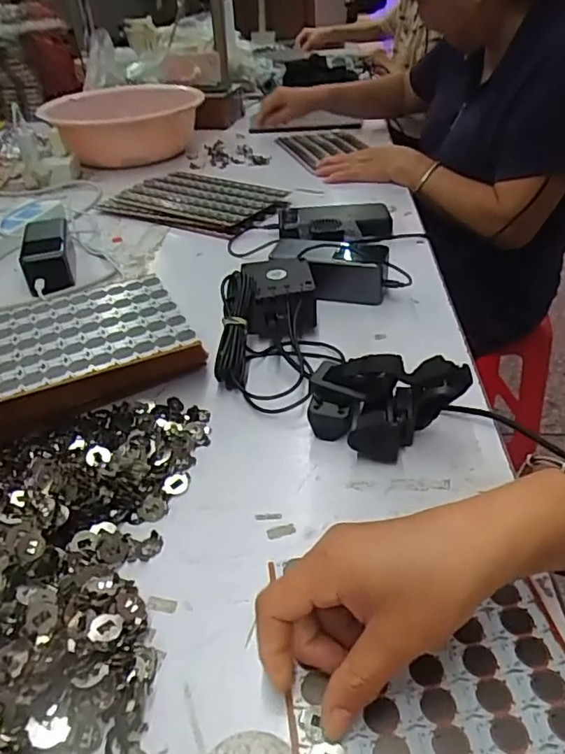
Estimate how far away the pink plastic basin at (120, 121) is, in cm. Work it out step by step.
Endpoints: (36, 115), (204, 99)
Real size ≈ 36.8 cm
Size in pixels = √((204 − 36)² + (115 − 99)²) = 169 px
Focal length ≈ 560 px
Distance = focal length × real size ÷ size in pixels = 560 × 36.8 ÷ 169 = 121.9 cm
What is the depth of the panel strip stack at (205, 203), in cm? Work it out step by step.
Endpoints: (100, 208), (288, 192)
Real size ≈ 31.2 cm
Size in pixels = √((288 − 100)² + (208 − 192)²) = 189 px
Distance = focal length × real size ÷ size in pixels = 560 × 31.2 ÷ 189 = 92.4 cm
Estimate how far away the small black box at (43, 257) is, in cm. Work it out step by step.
Endpoints: (47, 219), (46, 295)
Real size ≈ 9.9 cm
Size in pixels = √((47 − 46)² + (295 − 219)²) = 76 px
Distance = focal length × real size ÷ size in pixels = 560 × 9.9 ÷ 76 = 72.9 cm
